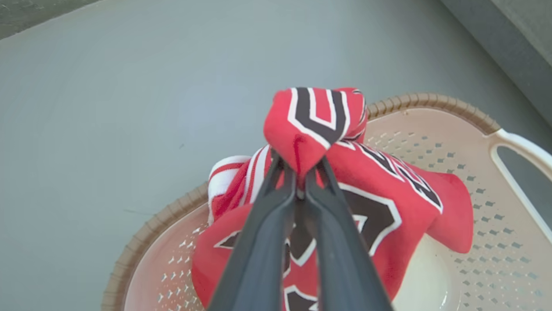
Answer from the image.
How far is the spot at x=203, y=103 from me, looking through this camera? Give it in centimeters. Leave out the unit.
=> 34.2
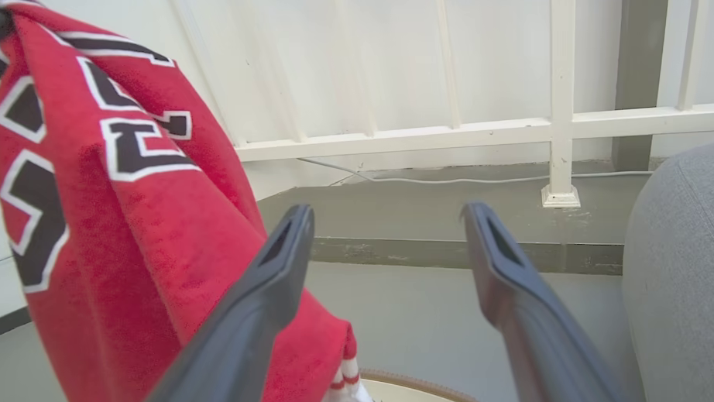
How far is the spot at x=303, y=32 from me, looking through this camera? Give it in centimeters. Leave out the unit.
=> 101.7
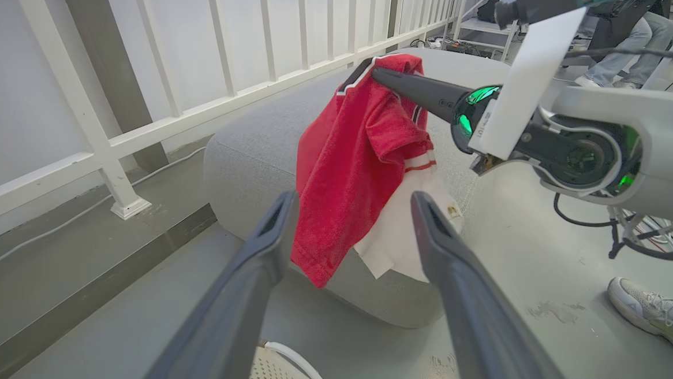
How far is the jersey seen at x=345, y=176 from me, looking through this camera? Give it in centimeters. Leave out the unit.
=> 25.4
